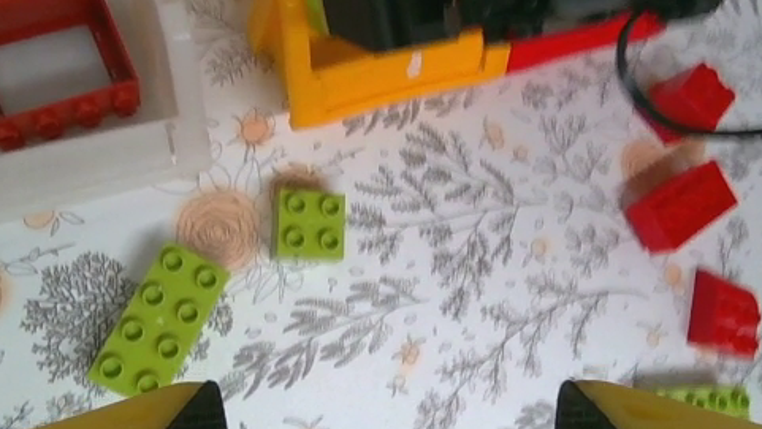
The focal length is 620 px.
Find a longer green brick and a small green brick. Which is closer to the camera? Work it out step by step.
Longer green brick: pixel (160, 318), depth ≈ 25.7 cm
Small green brick: pixel (311, 223), depth ≈ 28.7 cm
Comparison: 25.7 < 28.7
Answer: longer green brick
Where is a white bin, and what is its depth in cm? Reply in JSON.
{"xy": [26, 176], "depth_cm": 23.4}
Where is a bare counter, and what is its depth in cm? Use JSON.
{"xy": [501, 279], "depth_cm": 33.4}
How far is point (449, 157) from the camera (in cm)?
34.0
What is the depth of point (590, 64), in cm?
38.7
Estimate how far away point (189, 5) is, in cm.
31.2
